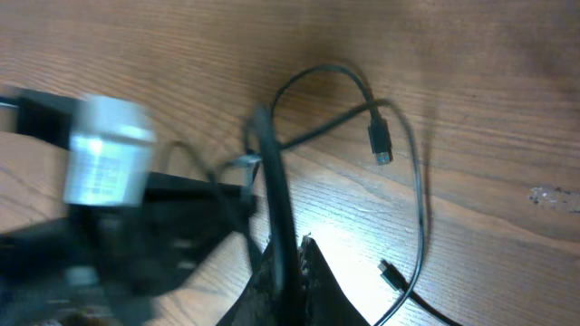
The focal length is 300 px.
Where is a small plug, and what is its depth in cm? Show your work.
Position in the image: (379, 136)
Endpoints: (376, 119), (385, 164)
Span in the image = √((385 − 376)² + (164 − 119)²) = 46 px
Physical span ≈ 4.5 cm
Depth = focal length × physical span ÷ span in the image = 300 × 4.5 ÷ 46 = 29.3 cm
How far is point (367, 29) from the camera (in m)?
0.285
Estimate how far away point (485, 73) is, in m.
0.244
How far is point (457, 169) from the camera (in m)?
0.257
